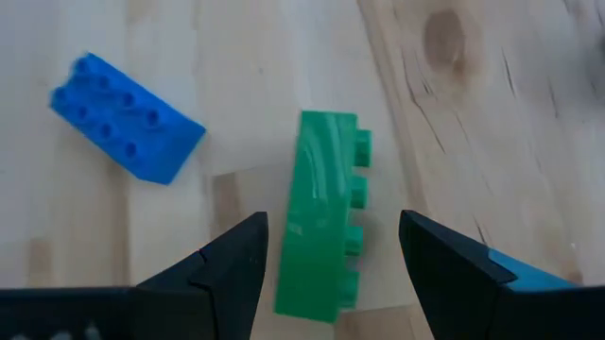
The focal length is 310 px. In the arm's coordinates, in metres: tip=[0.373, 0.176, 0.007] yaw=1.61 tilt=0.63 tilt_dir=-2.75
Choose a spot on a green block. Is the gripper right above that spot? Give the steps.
Green block: at (325, 212)
Going straight down, the gripper lands at: (338, 222)
Gap right in the picture: about -0.002 m
Gap up in the picture: about 0.002 m
Picture right, in the arm's axes = (cos(yaw), sin(yaw)) = (cos(1.61), sin(1.61)) = (-0.039, 0.999)
Picture up, in the arm's axes = (-sin(yaw), cos(yaw)) = (-0.999, -0.039)
Move = gap right * picture right + gap up * picture up = -0.002 * (-0.039, 0.999) + 0.002 * (-0.999, -0.039) = (-0.002, -0.002) m
New position = tip + move = (0.373, 0.176) + (-0.002, -0.002) = (0.371, 0.174) m
Length of the move = sqrt((-0.002)^2 + (-0.002)^2) = 0.003 m
Lined up (within 0.02 m)? 0.003 < 0.02, so yes
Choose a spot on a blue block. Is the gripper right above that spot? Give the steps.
Blue block: at (124, 119)
Going straight down, the gripper lands at: (338, 222)
Gap right in the picture: about -0.087 m
Gap up in the picture: about 0.043 m
Picture right, in the arm's axes = (cos(yaw), sin(yaw)) = (cos(1.61), sin(1.61)) = (-0.039, 0.999)
Picture up, in the arm's axes = (-sin(yaw), cos(yaw)) = (-0.999, -0.039)
Move = gap right * picture right + gap up * picture up = -0.087 * (-0.039, 0.999) + 0.043 * (-0.999, -0.039) = (-0.040, -0.089) m
New position = tip + move = (0.373, 0.176) + (-0.040, -0.089) = (0.333, 0.087) m
Length of the move = sqrt((-0.040)^2 + (-0.089)^2) = 0.098 m
Lined up (within 0.02 m)? 0.098 >= 0.02, so no
